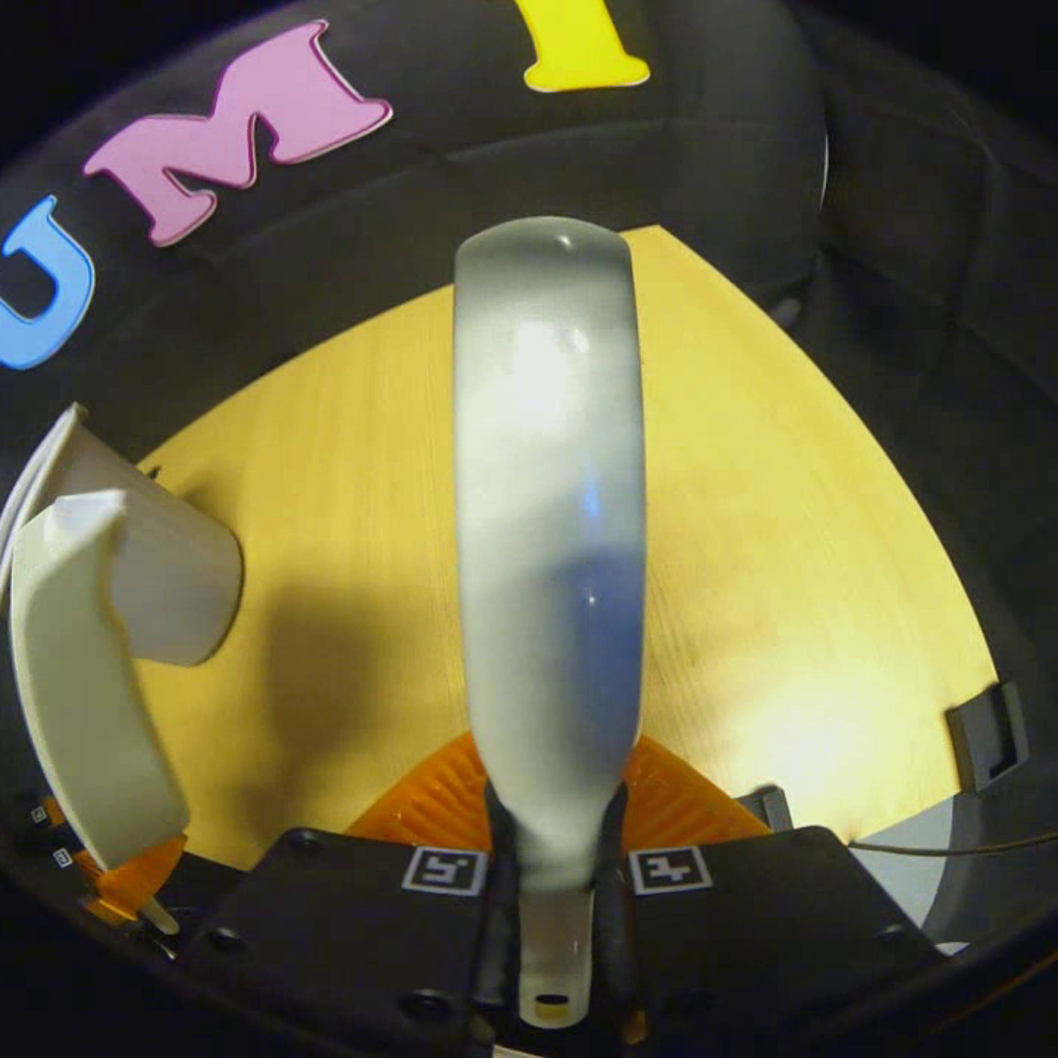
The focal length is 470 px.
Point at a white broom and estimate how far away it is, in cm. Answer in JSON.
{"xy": [548, 515], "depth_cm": 8.6}
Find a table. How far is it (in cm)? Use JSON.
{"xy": [778, 588], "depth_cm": 27.9}
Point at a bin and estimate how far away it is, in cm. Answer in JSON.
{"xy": [175, 573], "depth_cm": 31.6}
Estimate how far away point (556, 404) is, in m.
0.084
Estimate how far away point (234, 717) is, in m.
0.337
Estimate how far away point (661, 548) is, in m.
0.313
